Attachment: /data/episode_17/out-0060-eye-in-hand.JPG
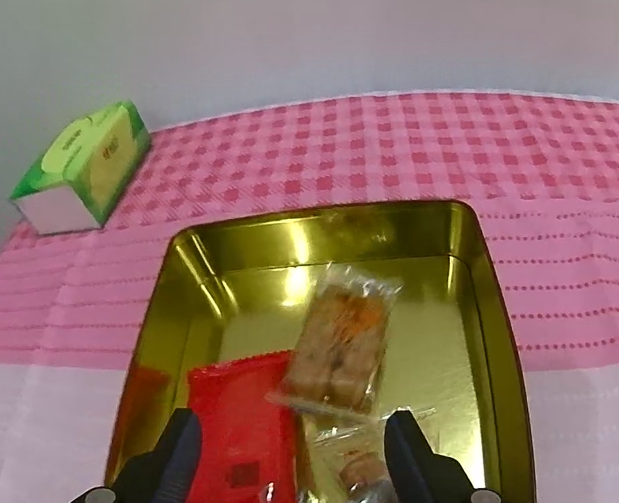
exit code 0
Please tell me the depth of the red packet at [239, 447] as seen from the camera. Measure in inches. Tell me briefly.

Around 6.4 inches.

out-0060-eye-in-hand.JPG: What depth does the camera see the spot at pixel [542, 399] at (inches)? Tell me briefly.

Close to 7.2 inches.

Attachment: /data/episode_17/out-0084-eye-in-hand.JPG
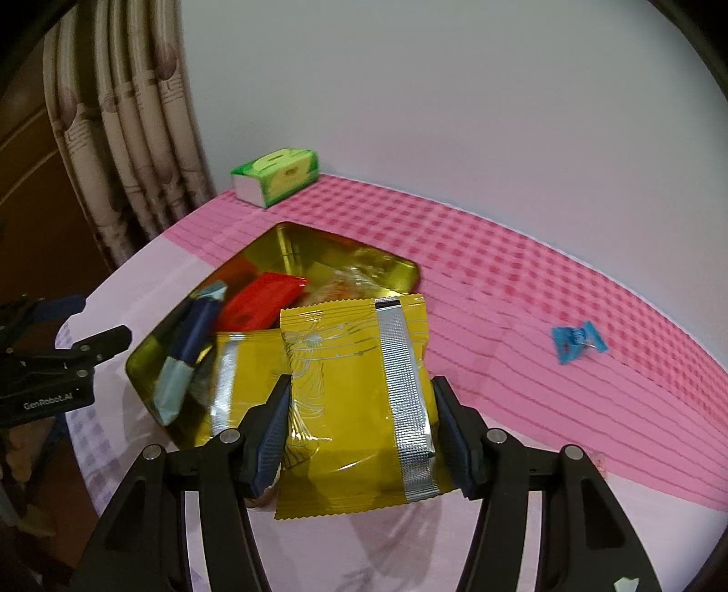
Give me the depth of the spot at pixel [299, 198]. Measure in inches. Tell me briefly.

The depth is 17.5 inches.

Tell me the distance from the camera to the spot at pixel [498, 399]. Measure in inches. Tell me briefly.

That's 8.2 inches.

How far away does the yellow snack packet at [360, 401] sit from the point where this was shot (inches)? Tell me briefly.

I'd say 4.0 inches.

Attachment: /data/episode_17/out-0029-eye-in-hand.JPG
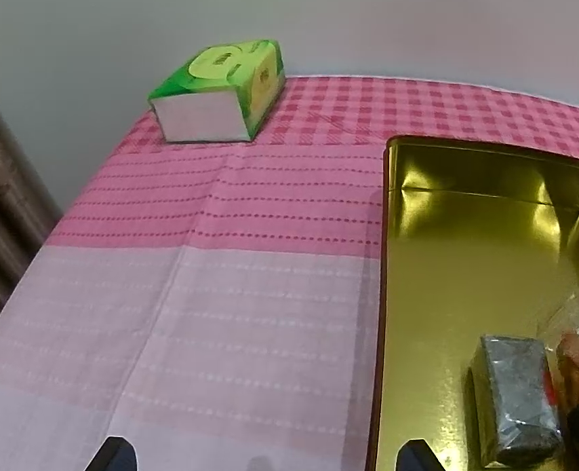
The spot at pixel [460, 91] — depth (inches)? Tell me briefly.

17.3 inches, roughly.

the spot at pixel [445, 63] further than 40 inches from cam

Nope.

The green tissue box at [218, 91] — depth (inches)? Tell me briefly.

The green tissue box at [218, 91] sits about 14.2 inches away.

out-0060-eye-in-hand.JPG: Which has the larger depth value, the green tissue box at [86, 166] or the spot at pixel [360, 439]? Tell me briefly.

The green tissue box at [86, 166] lies farther out.

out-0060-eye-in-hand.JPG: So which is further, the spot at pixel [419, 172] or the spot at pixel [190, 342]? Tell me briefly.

The spot at pixel [419, 172] is farther.

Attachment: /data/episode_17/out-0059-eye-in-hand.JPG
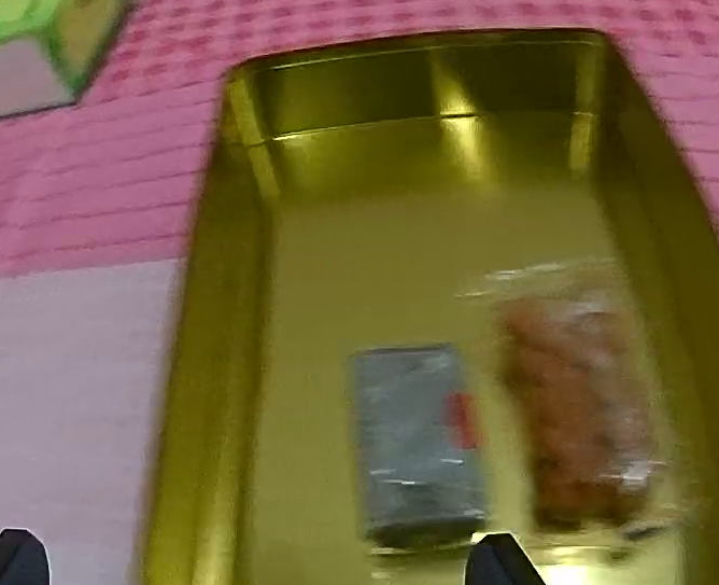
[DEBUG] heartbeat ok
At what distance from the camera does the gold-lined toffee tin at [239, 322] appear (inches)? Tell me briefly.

Estimated at 9.7 inches.

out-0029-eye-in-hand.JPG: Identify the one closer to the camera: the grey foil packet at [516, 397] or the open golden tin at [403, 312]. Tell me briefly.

It's the grey foil packet.

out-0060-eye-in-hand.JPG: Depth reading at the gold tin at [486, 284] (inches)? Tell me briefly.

It's roughly 7.7 inches from the lens.

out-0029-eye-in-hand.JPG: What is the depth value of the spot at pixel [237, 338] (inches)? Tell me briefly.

The depth is 9.2 inches.

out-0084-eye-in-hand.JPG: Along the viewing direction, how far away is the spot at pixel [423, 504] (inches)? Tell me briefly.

About 6.2 inches.

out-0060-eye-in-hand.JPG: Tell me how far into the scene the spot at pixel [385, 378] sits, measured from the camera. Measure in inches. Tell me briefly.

Close to 8.2 inches.

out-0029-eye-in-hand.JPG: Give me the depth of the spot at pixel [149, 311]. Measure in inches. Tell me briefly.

Roughly 10.1 inches.

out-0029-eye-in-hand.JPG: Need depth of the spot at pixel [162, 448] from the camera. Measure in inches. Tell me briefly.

I'd say 7.4 inches.

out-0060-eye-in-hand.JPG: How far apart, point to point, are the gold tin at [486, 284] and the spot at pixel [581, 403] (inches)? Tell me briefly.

Around 3.3 inches, point to point.

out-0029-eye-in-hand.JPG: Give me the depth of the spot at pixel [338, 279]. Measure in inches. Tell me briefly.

Roughly 10.1 inches from the viewpoint.

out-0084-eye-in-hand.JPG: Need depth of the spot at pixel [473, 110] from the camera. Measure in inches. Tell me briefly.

Its depth is about 11.8 inches.

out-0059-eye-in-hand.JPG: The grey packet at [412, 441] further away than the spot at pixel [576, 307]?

Nope.

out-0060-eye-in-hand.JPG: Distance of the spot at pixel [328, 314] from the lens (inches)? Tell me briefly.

8.6 inches, roughly.

